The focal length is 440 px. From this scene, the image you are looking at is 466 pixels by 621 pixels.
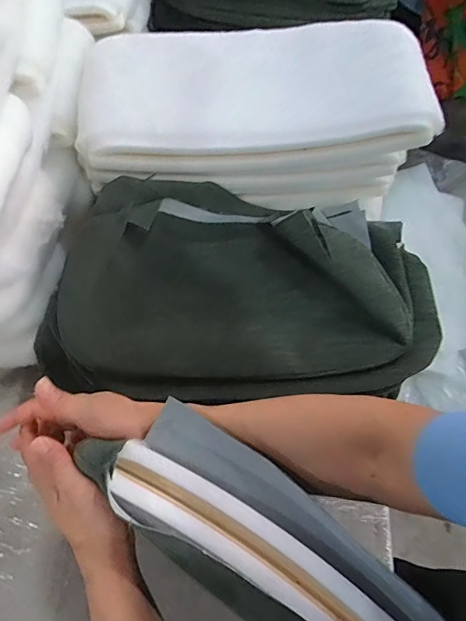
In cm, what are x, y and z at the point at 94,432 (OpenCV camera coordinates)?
(-13.4, 11.9, 43.0)

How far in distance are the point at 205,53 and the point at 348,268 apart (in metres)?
0.358

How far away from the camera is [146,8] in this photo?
755mm

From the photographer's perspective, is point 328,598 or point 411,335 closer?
point 328,598

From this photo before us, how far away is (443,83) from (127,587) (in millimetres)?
1342

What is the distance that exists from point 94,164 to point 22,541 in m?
0.502

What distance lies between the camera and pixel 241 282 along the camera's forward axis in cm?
61.7

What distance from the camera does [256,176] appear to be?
0.651m

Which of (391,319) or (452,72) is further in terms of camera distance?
(452,72)

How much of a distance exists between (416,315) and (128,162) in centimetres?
42.8

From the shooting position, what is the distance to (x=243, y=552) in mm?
380

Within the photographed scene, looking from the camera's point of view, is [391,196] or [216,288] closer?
[216,288]

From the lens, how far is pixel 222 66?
0.594 m

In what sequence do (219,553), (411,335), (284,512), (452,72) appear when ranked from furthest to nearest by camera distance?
(452,72) > (411,335) > (284,512) > (219,553)

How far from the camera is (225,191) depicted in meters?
0.664

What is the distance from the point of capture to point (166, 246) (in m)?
0.618

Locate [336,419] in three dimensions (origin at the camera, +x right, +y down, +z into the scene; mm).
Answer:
(95, 100, 408)

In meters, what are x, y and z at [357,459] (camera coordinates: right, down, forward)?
(0.111, 0.133, 0.398)

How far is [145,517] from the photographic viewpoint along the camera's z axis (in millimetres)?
391

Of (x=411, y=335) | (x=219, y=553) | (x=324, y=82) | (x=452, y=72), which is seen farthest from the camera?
(x=452, y=72)

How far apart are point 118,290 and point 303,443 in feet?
1.015

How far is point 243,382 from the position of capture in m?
0.536

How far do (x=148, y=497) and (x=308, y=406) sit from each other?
17.0 cm
